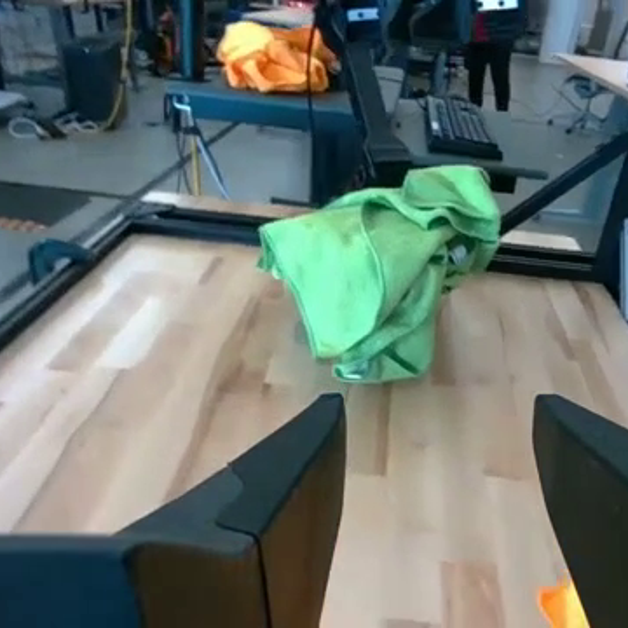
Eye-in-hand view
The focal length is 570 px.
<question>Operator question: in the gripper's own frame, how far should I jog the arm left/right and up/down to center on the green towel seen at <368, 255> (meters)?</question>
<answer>0.033 meters left, 0.074 meters down</answer>
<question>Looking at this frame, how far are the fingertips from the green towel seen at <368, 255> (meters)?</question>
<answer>0.449 meters</answer>
